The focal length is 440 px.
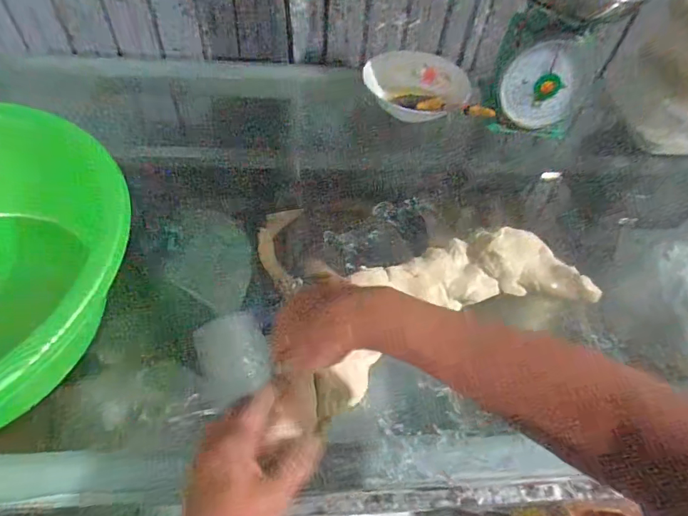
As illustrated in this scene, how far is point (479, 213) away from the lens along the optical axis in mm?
827

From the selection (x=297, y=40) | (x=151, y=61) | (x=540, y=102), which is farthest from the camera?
(x=151, y=61)

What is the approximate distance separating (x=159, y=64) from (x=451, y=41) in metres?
0.64

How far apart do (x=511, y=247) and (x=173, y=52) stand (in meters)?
0.81

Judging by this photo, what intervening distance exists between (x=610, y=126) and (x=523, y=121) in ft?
1.13

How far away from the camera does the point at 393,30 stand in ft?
3.12

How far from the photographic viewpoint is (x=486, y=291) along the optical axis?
489 mm

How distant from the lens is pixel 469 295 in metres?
0.48

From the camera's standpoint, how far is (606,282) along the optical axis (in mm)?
1077

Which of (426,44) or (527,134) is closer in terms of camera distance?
(527,134)

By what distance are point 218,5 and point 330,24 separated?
232 millimetres

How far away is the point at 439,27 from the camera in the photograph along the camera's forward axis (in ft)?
3.13

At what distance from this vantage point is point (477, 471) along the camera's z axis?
41.7 centimetres

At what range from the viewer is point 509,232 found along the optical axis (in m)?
0.53

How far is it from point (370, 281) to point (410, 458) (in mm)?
181

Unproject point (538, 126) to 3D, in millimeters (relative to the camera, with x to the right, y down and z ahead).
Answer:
(322, -219, 728)

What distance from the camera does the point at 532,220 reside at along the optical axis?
45.79 inches

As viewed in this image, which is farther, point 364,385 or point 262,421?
point 364,385

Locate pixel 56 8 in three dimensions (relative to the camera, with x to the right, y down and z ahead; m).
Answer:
(-0.571, -0.495, 0.870)

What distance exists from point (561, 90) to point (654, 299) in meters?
0.61

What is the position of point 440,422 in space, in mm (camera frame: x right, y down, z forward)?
(95, 161, 430)

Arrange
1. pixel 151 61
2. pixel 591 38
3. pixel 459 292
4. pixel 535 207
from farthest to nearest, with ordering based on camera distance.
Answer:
pixel 535 207
pixel 151 61
pixel 591 38
pixel 459 292

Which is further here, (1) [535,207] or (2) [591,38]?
(1) [535,207]
